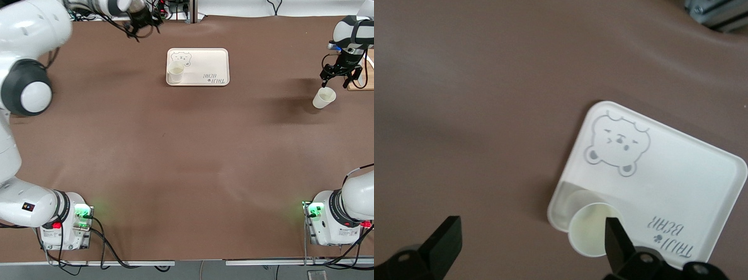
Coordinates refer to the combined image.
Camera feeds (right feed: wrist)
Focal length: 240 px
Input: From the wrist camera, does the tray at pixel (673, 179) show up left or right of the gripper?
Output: right
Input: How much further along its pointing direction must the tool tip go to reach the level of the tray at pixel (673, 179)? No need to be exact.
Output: 25 centimeters
